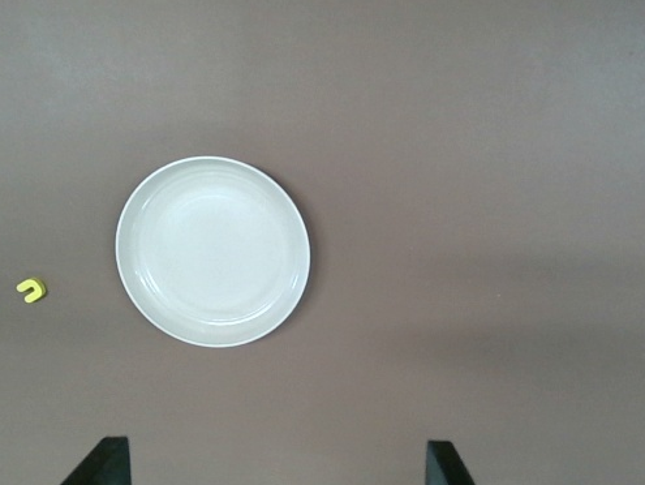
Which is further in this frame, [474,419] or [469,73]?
[474,419]

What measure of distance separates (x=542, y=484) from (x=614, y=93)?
44.2 cm

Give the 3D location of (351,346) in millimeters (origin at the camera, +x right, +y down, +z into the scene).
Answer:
(32, 115, 556)

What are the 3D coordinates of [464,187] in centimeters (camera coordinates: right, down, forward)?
(14.5, -5.6, 52.1)

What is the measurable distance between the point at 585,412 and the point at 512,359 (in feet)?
0.364

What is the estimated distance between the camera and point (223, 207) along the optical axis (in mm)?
523

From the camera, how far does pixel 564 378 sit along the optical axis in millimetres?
559

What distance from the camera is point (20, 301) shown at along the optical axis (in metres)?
0.552

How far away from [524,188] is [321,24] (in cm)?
26.0

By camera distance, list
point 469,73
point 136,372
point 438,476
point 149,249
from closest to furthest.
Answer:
point 438,476
point 469,73
point 149,249
point 136,372

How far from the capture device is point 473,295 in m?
0.542

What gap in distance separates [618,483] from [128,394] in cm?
58.6

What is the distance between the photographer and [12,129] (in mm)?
516

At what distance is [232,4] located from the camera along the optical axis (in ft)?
1.611

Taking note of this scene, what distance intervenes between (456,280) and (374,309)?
0.093m

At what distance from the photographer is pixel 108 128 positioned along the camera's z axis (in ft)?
1.689

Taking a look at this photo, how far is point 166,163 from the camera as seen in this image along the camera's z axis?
521mm

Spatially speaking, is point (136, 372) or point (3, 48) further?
point (136, 372)

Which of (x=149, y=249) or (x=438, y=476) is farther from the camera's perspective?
(x=149, y=249)

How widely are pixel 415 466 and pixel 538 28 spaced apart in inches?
19.18

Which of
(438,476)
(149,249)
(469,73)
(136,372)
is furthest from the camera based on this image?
(136,372)

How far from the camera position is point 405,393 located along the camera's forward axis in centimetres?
56.5

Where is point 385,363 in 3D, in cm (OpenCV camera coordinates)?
(7.0, 13.5, 55.9)
